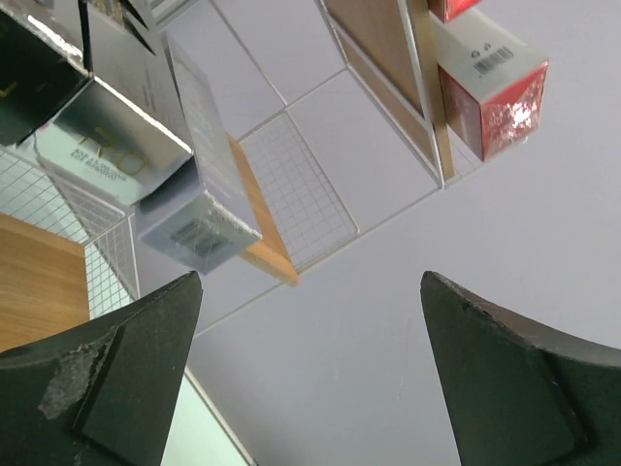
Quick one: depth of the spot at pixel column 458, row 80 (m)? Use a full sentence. From the viewpoint of this photo, the spot at pixel column 458, row 80 is 0.205 m away.
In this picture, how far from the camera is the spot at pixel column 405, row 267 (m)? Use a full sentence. Measured from the camera, the spot at pixel column 405, row 267 is 0.558 m away.
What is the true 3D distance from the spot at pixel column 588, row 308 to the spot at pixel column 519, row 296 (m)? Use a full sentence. From the spot at pixel column 588, row 308 to the spot at pixel column 519, row 296 it is 0.101 m.
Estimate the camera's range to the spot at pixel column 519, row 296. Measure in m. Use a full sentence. Relative to the camera, the spot at pixel column 519, row 296 sits at a depth of 0.554 m.
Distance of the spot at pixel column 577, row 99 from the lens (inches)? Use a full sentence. The camera is separated from the spot at pixel column 577, row 99 by 19.9 in.
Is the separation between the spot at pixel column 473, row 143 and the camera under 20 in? yes
